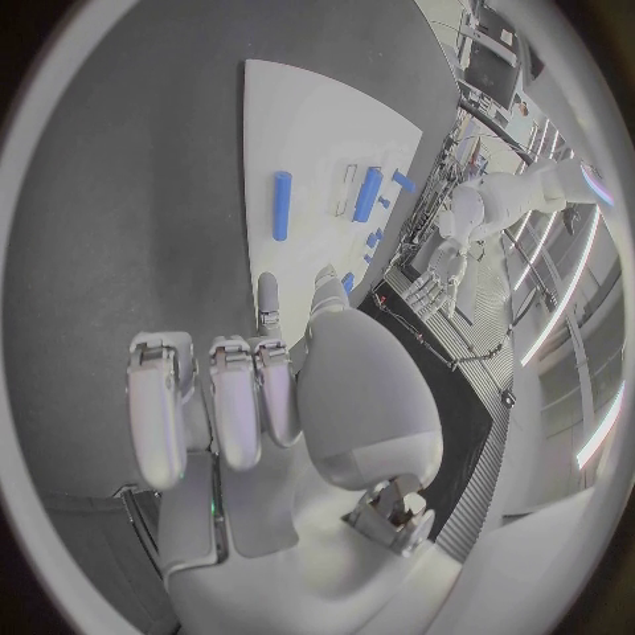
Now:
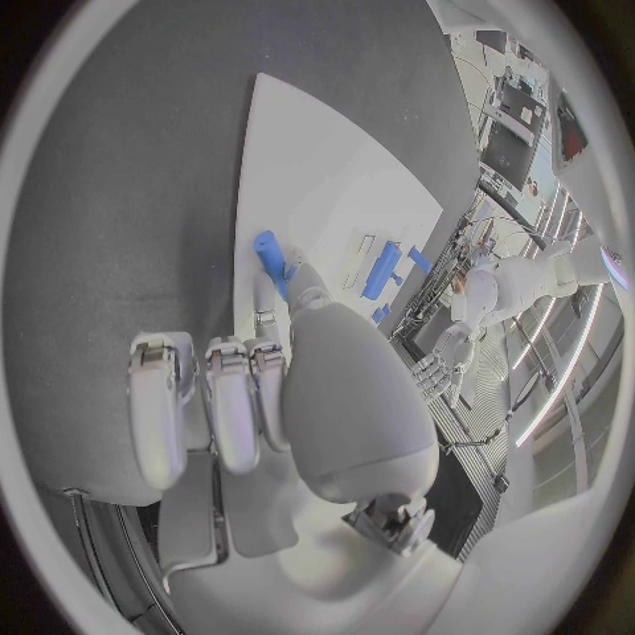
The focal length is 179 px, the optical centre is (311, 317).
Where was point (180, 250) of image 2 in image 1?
[202, 209]
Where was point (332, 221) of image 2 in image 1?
[319, 159]
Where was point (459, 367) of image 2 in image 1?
[452, 279]
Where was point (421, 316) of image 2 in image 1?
[417, 241]
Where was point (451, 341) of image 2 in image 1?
[444, 258]
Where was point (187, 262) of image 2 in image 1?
[208, 217]
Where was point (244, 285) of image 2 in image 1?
[254, 225]
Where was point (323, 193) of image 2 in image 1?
[308, 138]
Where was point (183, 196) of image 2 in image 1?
[201, 165]
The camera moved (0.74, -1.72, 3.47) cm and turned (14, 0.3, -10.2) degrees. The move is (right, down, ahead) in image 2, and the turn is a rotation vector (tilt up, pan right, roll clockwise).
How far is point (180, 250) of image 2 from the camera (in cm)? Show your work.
Match in image 1: (202, 209)
Lens distortion: too large to triangulate
Depth by eye ≈ 8.7 cm
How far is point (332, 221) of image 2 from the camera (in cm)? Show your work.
Match in image 1: (319, 159)
Lens distortion: too large to triangulate
Depth by eye ≈ 14.3 cm
